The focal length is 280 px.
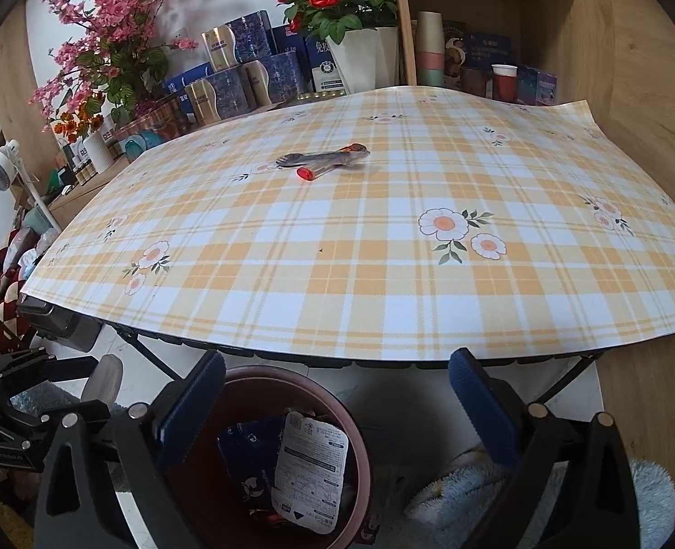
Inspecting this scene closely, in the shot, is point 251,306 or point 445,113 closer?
point 251,306

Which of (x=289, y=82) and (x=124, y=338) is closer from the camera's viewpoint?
(x=124, y=338)

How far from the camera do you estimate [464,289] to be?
0.157 m

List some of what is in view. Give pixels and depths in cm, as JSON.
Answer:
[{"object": "blue packet", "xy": [246, 474], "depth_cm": 30.9}, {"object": "yellow plaid cloth", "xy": [383, 265], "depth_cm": 18.0}, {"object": "low folding table", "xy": [112, 318], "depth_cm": 18.6}]

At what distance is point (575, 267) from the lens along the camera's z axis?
0.493 ft

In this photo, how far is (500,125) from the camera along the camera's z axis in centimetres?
34.1

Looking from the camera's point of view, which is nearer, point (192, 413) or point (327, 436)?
point (192, 413)

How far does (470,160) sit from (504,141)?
10.1 cm

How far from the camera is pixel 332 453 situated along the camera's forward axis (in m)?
0.285

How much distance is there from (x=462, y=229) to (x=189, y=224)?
10.10 inches

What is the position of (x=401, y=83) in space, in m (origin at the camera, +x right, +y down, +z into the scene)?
(0.151, -0.453, 0.538)

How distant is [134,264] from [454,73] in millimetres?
849

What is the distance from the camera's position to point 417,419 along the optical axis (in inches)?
21.04

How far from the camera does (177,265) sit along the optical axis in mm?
217

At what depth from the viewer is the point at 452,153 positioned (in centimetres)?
27.8

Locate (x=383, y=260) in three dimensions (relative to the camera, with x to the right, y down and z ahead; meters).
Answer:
(0.031, -0.009, 0.183)

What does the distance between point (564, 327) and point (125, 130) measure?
1.090 meters

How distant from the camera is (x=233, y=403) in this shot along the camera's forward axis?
0.331m
